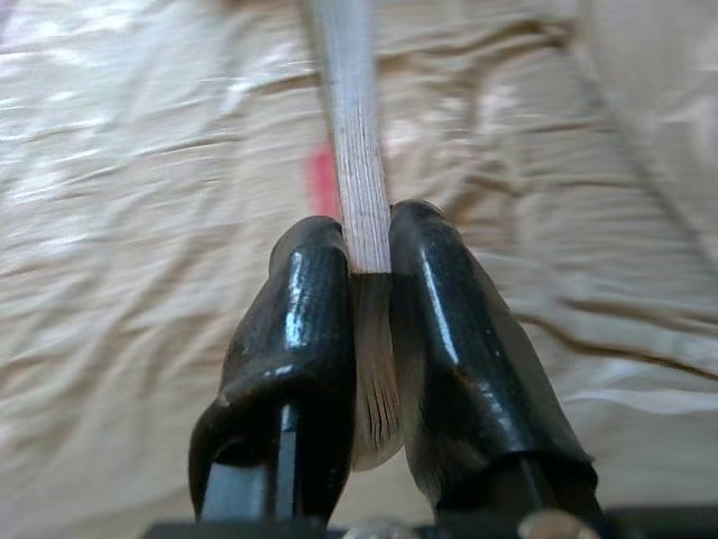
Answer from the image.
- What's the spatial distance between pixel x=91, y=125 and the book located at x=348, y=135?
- approx. 62.0 cm
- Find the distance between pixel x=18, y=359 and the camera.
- approx. 41.8 cm
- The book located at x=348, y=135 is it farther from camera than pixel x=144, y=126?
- nope
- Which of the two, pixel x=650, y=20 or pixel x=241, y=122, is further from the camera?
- pixel x=241, y=122
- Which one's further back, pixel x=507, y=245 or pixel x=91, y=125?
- pixel x=91, y=125
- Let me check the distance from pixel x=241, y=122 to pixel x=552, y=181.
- approx. 36.2 cm
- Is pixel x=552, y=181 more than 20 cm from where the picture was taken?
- yep
